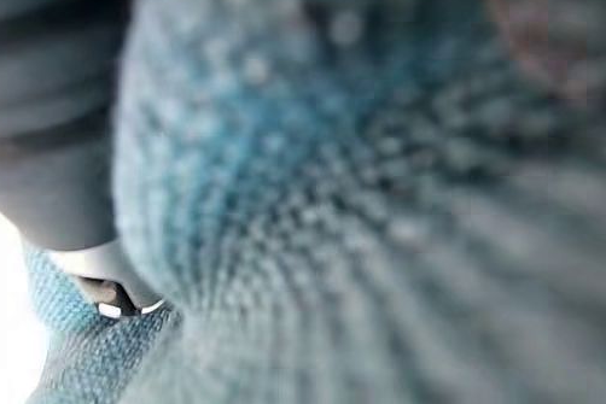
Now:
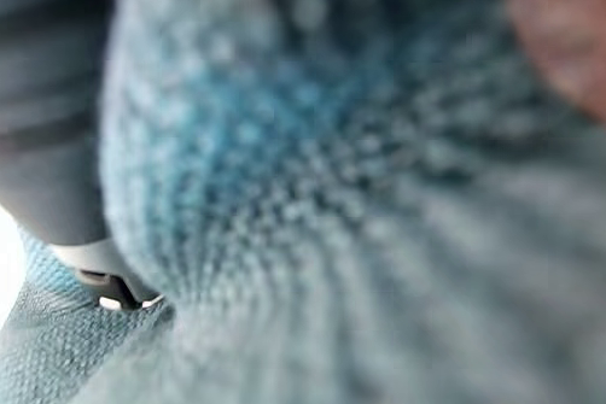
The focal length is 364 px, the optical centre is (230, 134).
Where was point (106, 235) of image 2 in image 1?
on the gripper
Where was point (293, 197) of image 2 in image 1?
moved
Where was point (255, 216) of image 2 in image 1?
moved
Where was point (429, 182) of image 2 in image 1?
moved
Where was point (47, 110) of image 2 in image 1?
on the gripper
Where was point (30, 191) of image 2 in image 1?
on the gripper
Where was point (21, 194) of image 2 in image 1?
on the gripper
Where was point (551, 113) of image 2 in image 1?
on the gripper
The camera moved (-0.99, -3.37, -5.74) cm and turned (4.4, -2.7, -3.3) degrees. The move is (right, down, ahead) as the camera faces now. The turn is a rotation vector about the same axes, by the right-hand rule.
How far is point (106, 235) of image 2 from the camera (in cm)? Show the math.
Match in image 1: it moves with the camera, so can't triangulate
Depth ≈ 7.7 cm
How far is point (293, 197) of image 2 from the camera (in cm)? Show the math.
Match in image 1: it moved, so can't triangulate
Depth ≈ 4.8 cm
